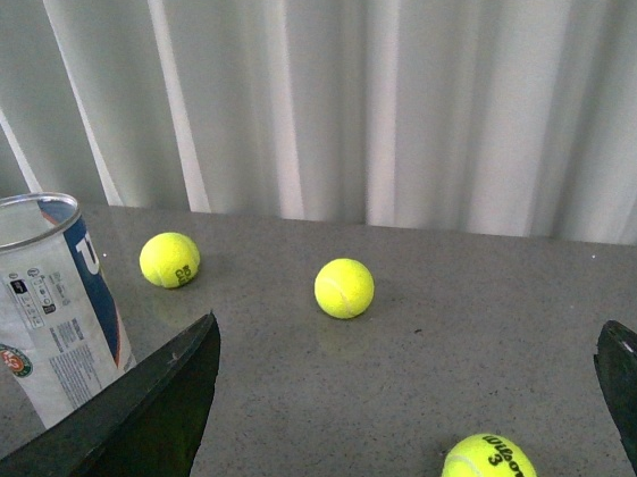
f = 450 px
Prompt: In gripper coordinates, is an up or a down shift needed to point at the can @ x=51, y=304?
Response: down

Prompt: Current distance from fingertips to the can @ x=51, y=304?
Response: 29.1 centimeters

